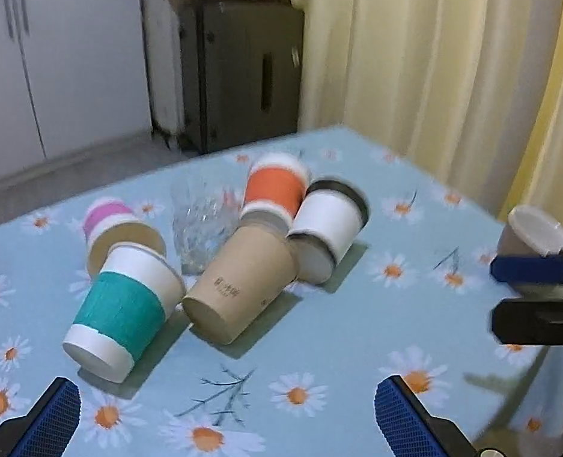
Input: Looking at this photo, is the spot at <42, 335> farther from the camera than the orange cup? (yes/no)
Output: No
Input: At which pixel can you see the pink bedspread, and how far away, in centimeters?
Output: No pink bedspread in this image
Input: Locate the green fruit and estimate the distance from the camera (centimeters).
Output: No green fruit in view
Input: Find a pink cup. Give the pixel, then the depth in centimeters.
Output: <113, 230>, 29 centimeters
